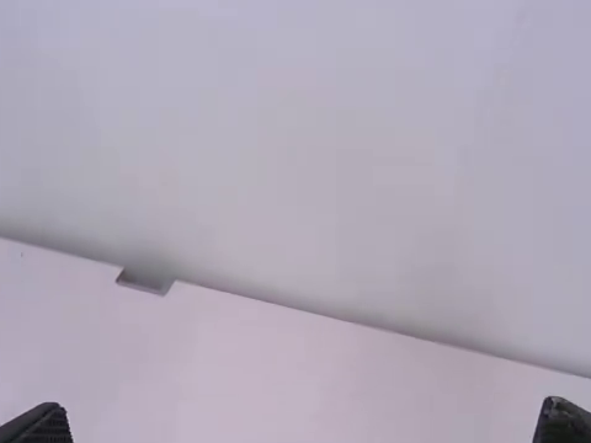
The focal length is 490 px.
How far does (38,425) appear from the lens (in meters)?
0.083

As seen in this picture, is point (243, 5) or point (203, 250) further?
point (203, 250)

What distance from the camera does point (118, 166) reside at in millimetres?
557

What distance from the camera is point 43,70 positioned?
0.515 metres

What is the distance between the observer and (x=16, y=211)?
621 millimetres

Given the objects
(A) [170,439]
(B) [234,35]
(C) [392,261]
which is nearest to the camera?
(A) [170,439]

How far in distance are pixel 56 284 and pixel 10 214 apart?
14.0 centimetres

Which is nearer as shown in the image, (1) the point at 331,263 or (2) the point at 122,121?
(2) the point at 122,121

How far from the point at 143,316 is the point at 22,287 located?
145mm

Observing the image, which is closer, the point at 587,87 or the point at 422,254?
the point at 587,87

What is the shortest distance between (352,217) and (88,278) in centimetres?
32.3

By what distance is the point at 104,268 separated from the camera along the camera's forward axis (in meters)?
0.594

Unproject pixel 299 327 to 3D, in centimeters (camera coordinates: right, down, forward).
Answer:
(0.5, 12.5, 56.0)

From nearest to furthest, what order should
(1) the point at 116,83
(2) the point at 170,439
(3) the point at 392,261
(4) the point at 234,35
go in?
(2) the point at 170,439, (4) the point at 234,35, (1) the point at 116,83, (3) the point at 392,261

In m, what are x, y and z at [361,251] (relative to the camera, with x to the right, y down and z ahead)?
(0.076, 0.035, 0.554)

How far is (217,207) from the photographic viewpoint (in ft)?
1.838

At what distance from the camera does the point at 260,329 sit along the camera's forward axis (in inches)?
21.66

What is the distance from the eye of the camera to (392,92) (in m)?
0.460

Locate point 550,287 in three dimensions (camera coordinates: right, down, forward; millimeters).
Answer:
(285, 74, 531)

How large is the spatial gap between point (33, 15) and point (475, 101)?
1.433 ft

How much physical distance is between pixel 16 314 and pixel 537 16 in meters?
0.578

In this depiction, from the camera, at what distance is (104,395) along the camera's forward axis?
446mm

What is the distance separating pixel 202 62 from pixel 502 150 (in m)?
0.303
